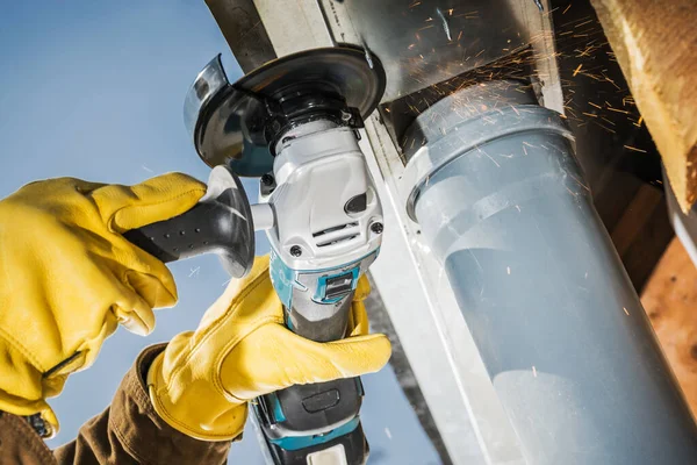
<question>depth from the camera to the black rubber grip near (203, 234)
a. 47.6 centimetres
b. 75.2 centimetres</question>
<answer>a</answer>
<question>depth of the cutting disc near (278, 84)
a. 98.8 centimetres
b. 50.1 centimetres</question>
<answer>b</answer>
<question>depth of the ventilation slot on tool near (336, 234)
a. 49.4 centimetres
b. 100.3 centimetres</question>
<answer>a</answer>
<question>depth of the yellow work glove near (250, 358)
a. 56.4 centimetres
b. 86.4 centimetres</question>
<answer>a</answer>
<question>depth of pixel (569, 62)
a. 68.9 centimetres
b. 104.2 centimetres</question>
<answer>a</answer>
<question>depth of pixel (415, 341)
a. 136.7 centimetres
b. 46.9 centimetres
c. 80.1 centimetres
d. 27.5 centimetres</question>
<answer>c</answer>
